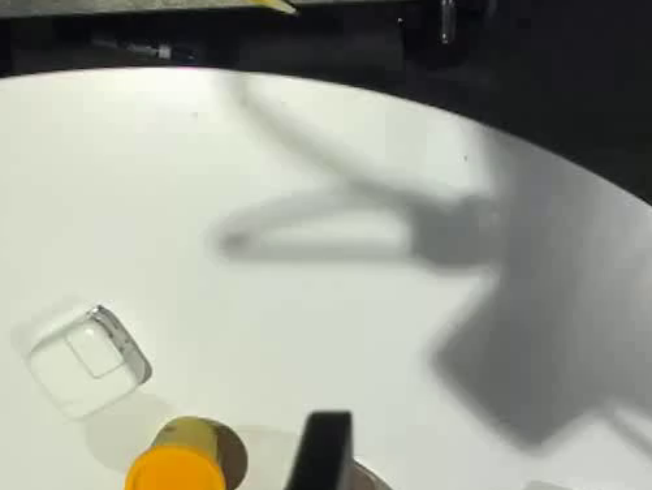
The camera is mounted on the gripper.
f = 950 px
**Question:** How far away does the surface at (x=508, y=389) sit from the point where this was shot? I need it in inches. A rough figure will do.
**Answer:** 21 inches

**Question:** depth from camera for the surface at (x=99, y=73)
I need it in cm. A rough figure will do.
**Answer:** 49 centimeters

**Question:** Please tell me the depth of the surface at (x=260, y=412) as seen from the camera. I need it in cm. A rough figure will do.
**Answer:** 55 centimeters

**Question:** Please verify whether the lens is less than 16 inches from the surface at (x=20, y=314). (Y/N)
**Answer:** N

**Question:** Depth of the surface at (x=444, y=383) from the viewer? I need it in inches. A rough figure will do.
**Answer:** 21 inches

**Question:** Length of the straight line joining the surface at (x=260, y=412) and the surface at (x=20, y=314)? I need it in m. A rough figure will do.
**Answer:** 0.14 meters

